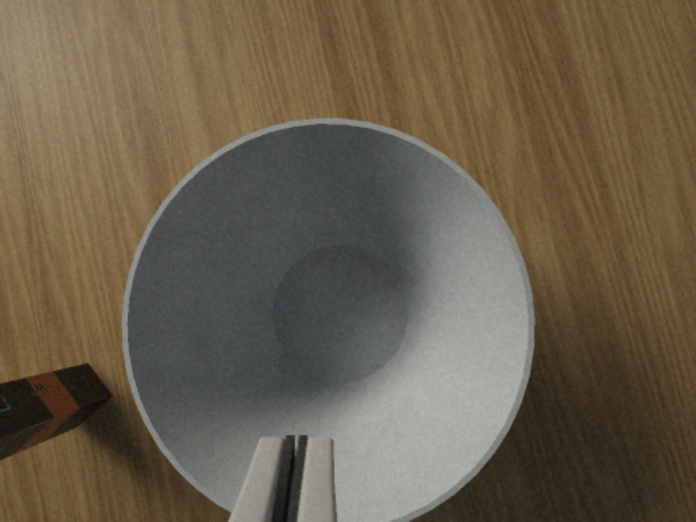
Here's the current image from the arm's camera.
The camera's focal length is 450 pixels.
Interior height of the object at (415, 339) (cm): 6.3 centimeters
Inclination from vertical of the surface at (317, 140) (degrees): 29 degrees
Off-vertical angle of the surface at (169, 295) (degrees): 30 degrees
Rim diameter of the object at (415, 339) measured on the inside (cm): 14.0 centimeters
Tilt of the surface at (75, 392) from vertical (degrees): 0 degrees
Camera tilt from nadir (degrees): 6 degrees
